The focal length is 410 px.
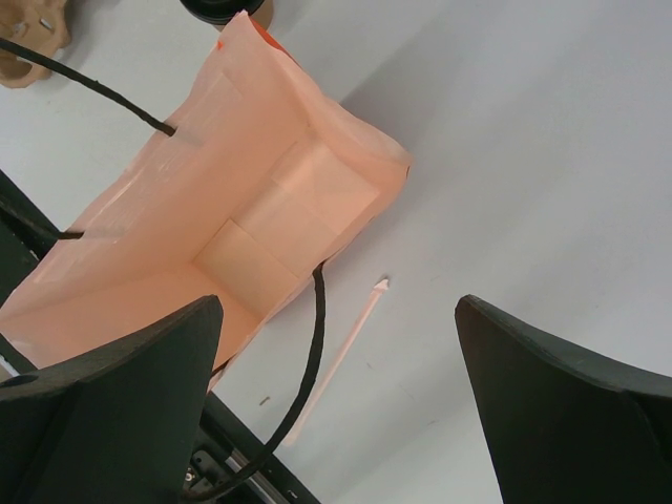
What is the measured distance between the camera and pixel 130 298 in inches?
12.30

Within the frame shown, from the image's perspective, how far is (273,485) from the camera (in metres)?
0.509

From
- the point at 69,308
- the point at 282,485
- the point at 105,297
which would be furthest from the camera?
the point at 282,485

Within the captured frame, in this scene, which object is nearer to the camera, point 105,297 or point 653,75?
point 105,297

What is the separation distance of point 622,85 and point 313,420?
1.688ft

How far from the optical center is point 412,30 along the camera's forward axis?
1.450 ft

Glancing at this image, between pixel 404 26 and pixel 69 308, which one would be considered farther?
pixel 404 26

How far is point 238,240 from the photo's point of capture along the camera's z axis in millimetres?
473

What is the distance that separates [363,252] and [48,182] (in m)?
0.376

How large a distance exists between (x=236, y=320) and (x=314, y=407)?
0.145 metres

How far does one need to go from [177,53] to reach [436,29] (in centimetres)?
28.5

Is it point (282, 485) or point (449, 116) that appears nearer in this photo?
point (449, 116)

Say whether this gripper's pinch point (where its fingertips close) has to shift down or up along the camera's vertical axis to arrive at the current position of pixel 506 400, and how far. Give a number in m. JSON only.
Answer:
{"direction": "down", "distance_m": 0.021}

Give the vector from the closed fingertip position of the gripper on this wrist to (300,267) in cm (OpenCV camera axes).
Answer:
(-4.5, -0.2, 32.5)

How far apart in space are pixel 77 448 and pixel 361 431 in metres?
0.466

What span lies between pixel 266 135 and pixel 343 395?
0.310 metres

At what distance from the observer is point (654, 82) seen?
17.30 inches

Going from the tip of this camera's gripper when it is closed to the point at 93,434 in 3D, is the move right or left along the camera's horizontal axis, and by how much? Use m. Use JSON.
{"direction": "left", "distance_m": 0.043}

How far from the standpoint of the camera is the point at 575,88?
1.453ft

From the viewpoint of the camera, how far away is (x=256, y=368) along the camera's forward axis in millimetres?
489

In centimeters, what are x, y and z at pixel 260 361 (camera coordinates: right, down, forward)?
(-9.5, 12.7, 48.8)

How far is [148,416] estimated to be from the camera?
94mm

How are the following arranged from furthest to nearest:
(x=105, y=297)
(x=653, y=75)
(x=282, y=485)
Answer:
(x=282, y=485)
(x=653, y=75)
(x=105, y=297)

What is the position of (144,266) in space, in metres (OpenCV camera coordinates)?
(-0.159, 0.009, 0.331)

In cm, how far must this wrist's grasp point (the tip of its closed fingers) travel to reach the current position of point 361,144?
9.2

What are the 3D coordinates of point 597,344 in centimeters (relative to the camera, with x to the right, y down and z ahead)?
(29.9, 10.5, 47.2)

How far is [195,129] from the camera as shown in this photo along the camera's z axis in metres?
0.231
